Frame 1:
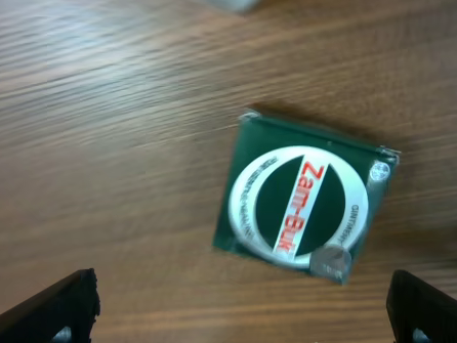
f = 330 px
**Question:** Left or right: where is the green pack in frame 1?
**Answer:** right

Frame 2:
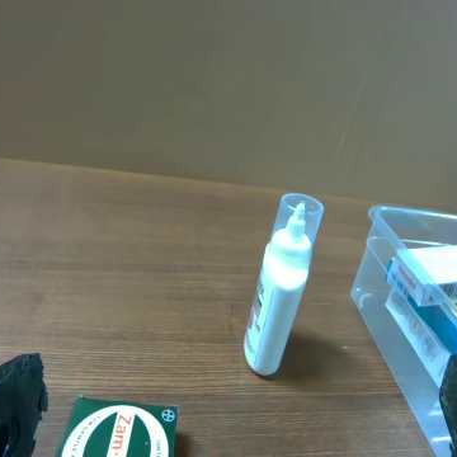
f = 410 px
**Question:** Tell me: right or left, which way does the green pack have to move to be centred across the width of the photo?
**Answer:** right

